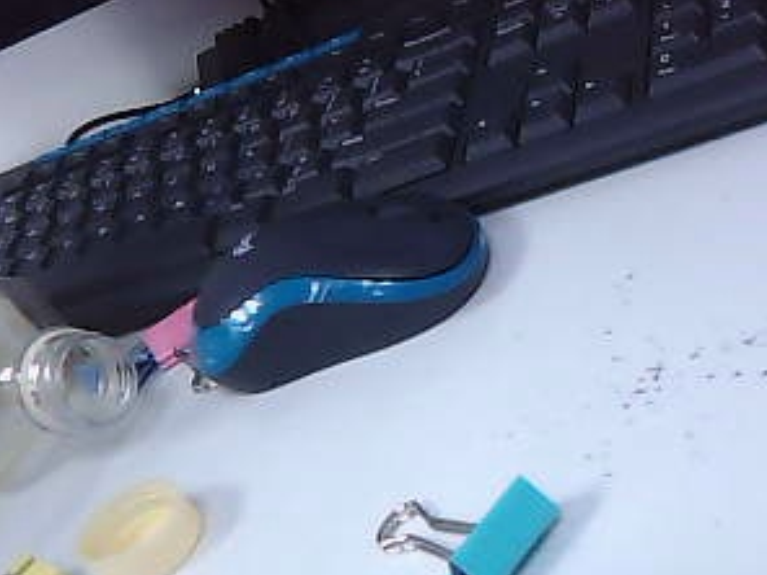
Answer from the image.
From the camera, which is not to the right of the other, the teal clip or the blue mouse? The blue mouse.
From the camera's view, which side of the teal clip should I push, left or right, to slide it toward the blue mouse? Right.
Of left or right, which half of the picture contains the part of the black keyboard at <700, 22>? Right.
